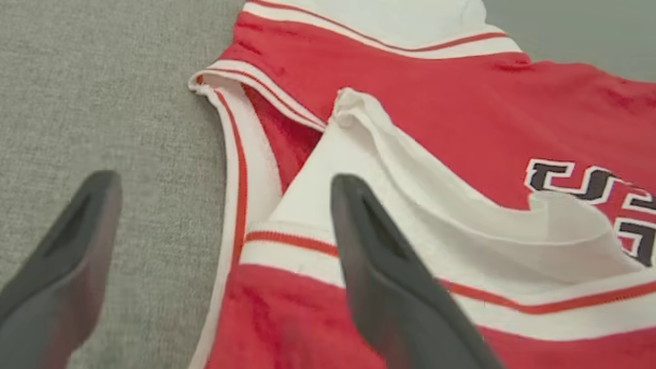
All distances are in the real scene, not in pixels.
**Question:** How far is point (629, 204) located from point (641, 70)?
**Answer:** about 18.9 cm

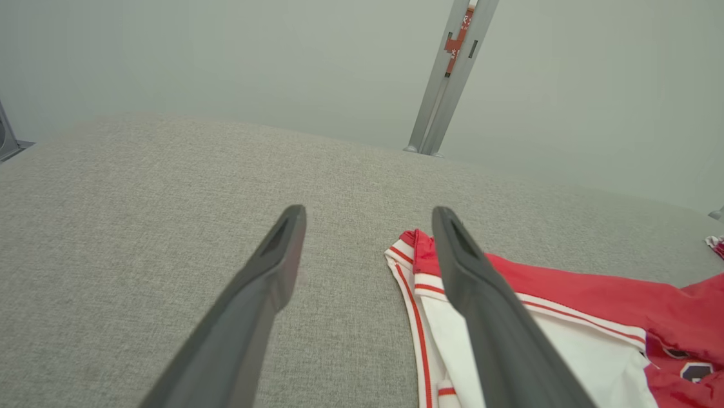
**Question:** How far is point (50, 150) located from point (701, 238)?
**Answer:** about 83.2 cm

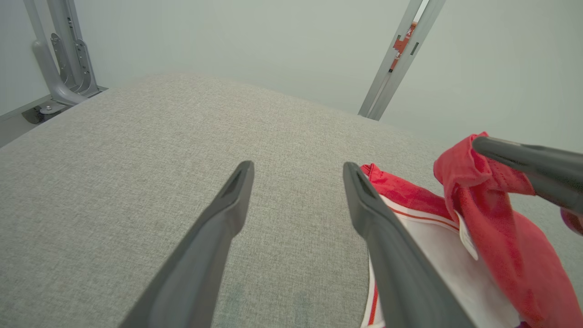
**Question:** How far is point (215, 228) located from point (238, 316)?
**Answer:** about 12.0 cm

